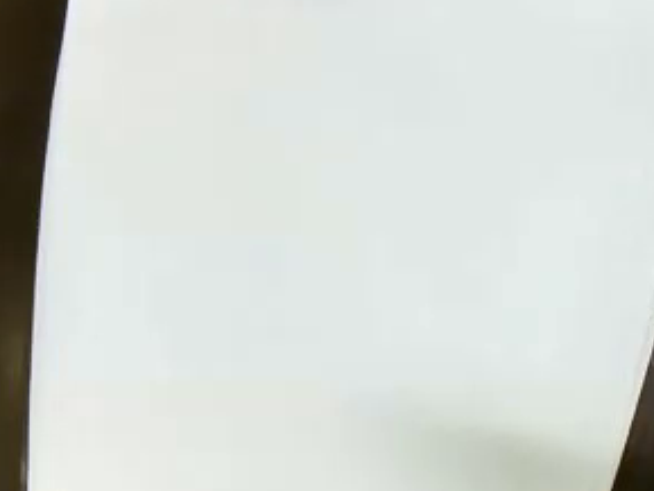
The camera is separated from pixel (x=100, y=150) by 29.0 cm.
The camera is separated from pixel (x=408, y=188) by 22.5 cm.
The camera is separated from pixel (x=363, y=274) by 23.3 cm.
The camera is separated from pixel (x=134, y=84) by 28.0 cm.
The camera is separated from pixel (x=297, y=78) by 24.4 cm.
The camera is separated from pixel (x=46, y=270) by 30.7 cm.
